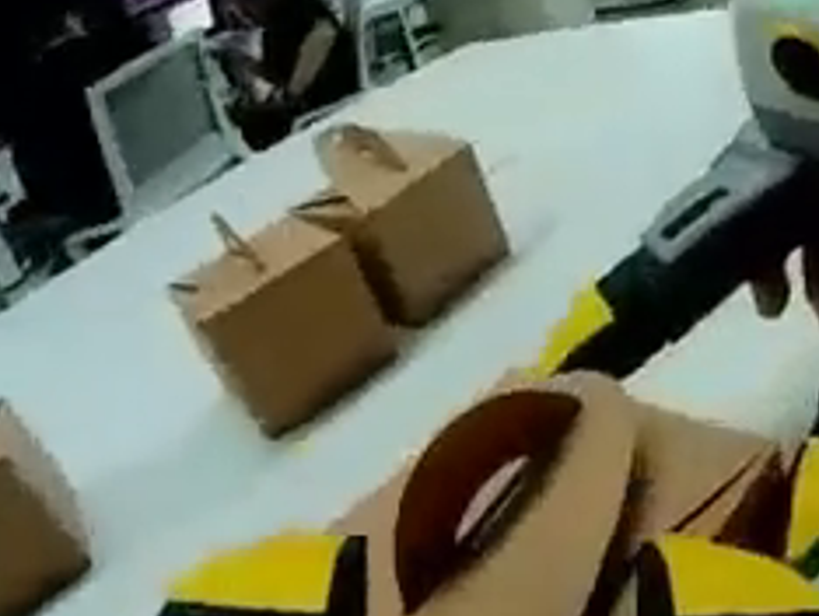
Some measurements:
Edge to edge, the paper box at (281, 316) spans 10.1 cm.
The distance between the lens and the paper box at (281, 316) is 39.3 cm.
